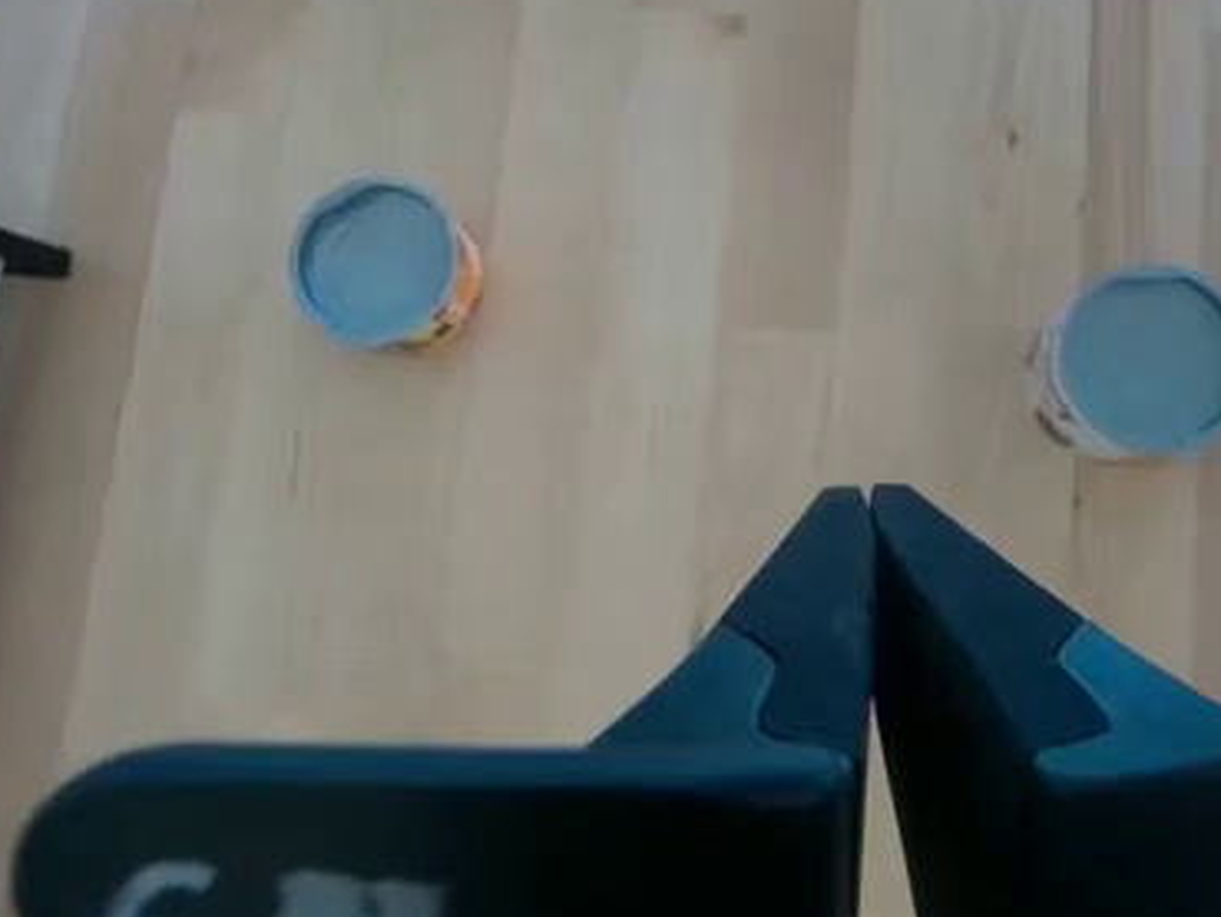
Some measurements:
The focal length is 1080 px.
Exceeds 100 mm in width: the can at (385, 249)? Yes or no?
no

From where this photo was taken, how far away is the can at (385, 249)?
404 mm

